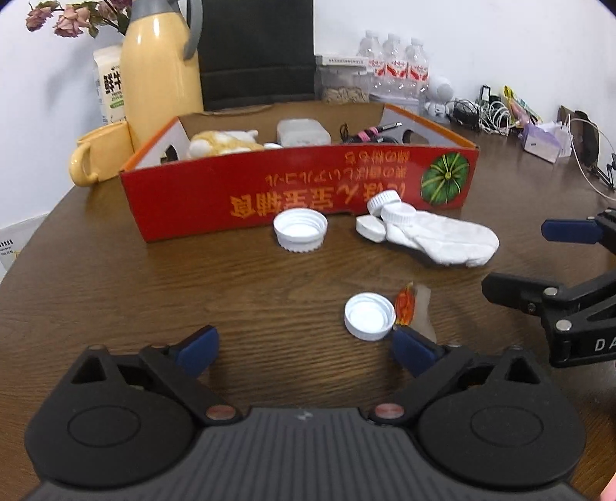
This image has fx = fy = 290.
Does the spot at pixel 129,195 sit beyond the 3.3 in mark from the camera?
Yes.

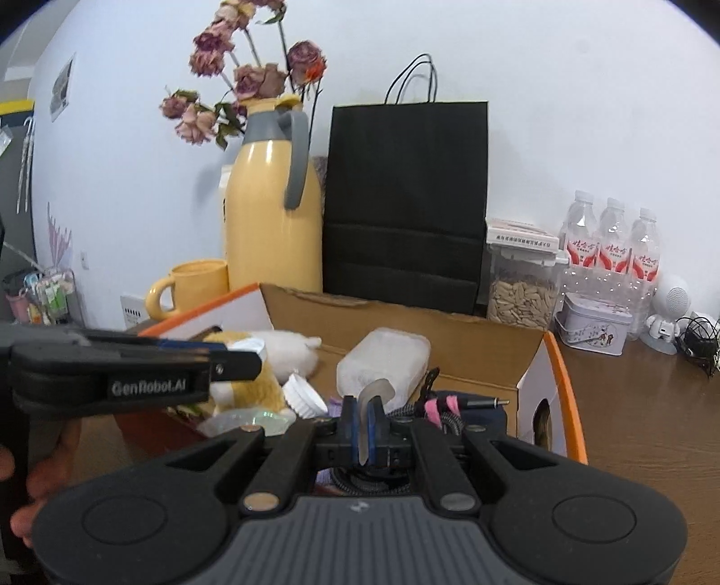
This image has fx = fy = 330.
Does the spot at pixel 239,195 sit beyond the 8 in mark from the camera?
Yes.

